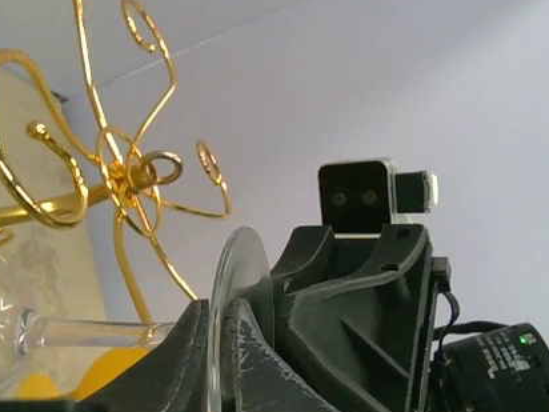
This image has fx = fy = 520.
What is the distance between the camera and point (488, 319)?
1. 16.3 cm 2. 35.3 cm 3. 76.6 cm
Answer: 3
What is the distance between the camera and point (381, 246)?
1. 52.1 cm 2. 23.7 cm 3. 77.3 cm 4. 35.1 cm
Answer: 2
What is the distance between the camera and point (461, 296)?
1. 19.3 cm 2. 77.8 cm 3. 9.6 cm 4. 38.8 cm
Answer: 2
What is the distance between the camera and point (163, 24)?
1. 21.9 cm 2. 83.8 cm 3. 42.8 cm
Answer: 2
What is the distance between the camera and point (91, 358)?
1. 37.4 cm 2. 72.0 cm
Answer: 2
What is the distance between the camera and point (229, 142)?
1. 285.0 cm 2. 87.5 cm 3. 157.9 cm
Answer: 2
